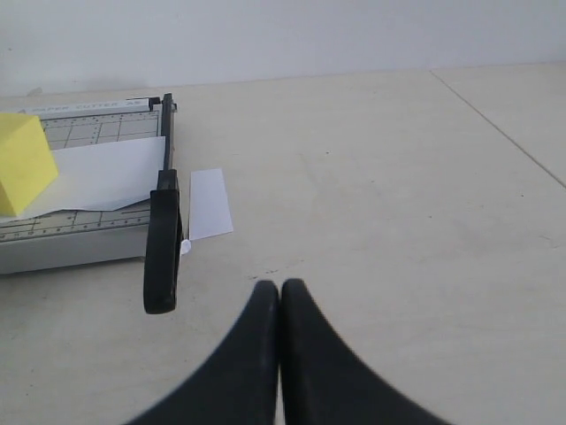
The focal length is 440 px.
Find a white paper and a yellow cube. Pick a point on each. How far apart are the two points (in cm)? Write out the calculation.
White paper: at (209, 214), depth ≈ 41.5 cm
Yellow cube: at (28, 167), depth ≈ 36.4 cm
Difference in the image plane ≈ 14.6 cm
Depth difference = 41.5 - 36.4 = 5.1 cm
Straight-line distance = sqrt(difference in the image plane^2 + depth difference^2) = sqrt(14.6^2 + 5.1^2) = 15.5 cm
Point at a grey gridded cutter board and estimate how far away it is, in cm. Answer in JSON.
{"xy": [62, 238], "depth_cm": 33.9}
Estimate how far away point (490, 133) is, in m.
0.535
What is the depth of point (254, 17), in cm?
61.4
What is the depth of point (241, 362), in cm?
7.7
